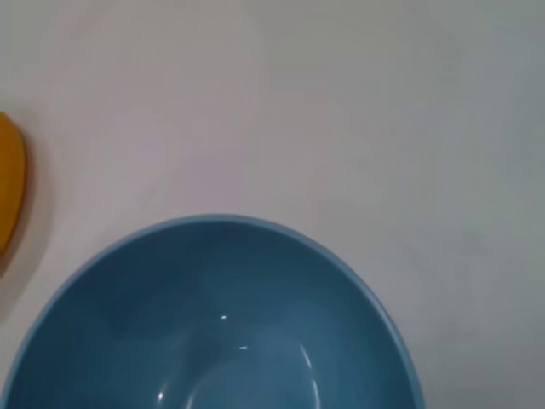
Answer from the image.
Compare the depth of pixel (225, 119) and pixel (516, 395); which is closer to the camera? The nearer one is pixel (516, 395).
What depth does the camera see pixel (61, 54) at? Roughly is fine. I'd estimate 12 in.
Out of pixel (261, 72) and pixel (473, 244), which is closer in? Should be pixel (473, 244).
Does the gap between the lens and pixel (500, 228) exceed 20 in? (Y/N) N.
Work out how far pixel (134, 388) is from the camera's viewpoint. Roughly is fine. Around 9 in.
